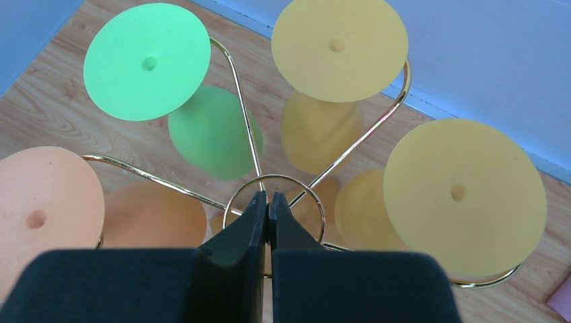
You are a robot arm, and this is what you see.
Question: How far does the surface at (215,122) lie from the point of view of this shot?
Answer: About 9.3 inches.

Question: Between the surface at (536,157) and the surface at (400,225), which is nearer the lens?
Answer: The surface at (400,225).

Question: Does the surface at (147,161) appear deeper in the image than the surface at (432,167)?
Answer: Yes.

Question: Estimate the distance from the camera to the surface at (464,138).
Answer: About 5.7 inches.

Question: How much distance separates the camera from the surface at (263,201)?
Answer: About 4.9 inches.

